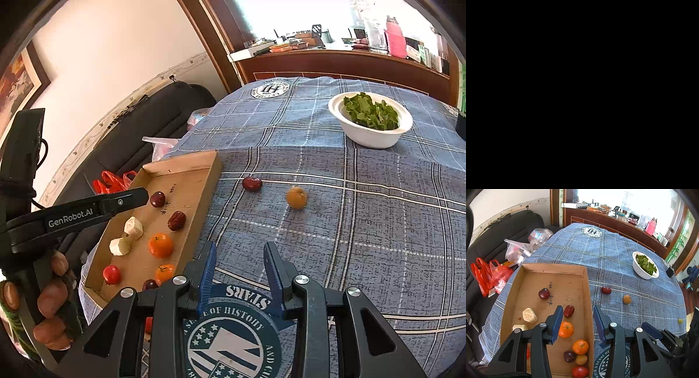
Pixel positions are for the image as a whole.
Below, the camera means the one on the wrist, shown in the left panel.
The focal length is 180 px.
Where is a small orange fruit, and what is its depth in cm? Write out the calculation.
Pixel: (296, 197)
Opposite edges: (293, 209), (300, 187)
Span in pixels = √((300 − 293)² + (209 − 187)²) = 23 px
True span ≈ 2.7 cm
Depth = focal length × true span / span in pixels = 180 × 2.7 / 23 = 21.1 cm
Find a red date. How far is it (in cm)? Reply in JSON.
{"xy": [252, 184], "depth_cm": 24.6}
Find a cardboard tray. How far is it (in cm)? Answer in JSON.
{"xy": [214, 172], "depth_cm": 27.9}
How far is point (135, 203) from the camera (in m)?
0.15
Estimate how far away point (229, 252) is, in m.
0.20
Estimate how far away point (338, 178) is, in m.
0.21
